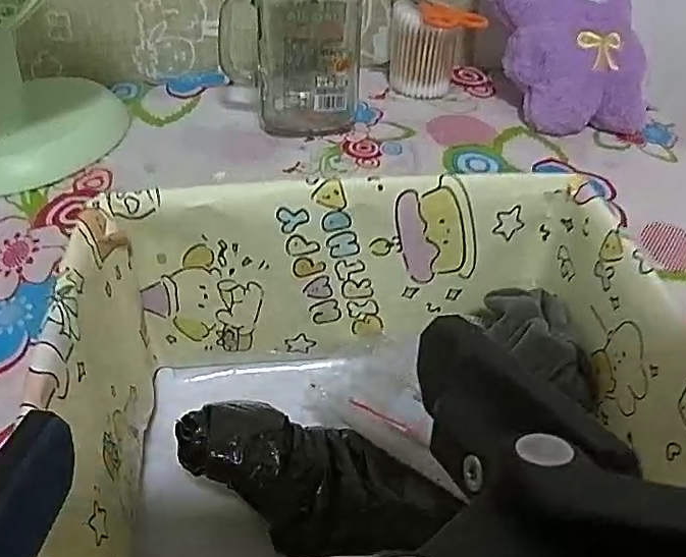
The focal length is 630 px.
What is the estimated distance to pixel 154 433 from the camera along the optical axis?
241mm

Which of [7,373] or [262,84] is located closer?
[7,373]

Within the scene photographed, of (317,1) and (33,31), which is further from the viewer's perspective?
(33,31)

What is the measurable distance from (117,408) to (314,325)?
0.288ft

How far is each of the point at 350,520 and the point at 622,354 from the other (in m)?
0.108

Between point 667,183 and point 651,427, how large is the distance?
1.013 ft

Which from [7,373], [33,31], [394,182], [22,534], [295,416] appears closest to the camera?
[22,534]

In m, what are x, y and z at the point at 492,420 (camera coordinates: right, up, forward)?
(0.022, -0.020, 0.087)

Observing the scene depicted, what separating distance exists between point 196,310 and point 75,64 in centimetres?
39.2

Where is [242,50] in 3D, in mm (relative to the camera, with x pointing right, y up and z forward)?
(-88, 202, 524)

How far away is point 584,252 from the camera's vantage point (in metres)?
0.226

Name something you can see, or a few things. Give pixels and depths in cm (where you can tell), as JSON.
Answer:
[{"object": "glass jar", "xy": [307, 46]}, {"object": "rolled black bag", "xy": [292, 463], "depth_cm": 19.5}]

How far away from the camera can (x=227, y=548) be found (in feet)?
0.681

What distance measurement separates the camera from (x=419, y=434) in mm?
208

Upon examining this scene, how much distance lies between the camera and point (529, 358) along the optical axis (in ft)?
0.698

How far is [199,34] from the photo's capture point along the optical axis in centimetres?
52.3

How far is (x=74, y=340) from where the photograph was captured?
0.559ft

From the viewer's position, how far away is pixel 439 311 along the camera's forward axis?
25.9 centimetres
